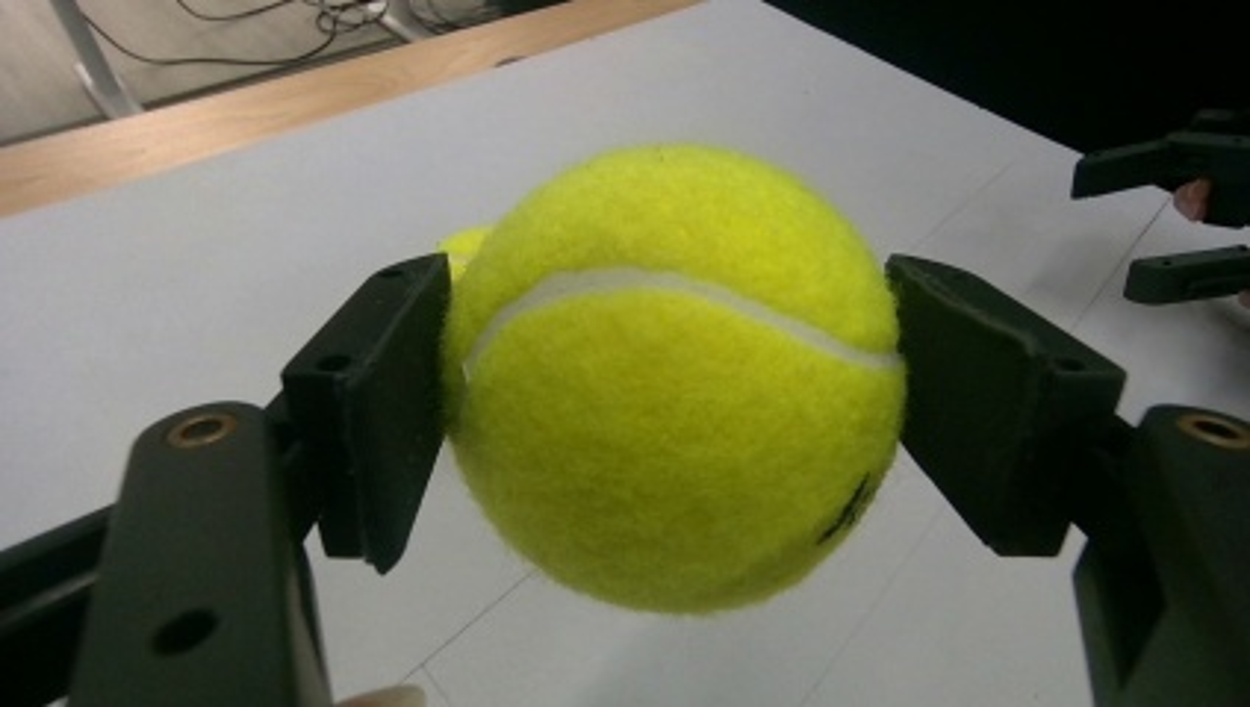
* **width of the tennis ball near (673, 366) (mm):** 66
* **depth to the tennis ball near (673, 366) (mm):** 78
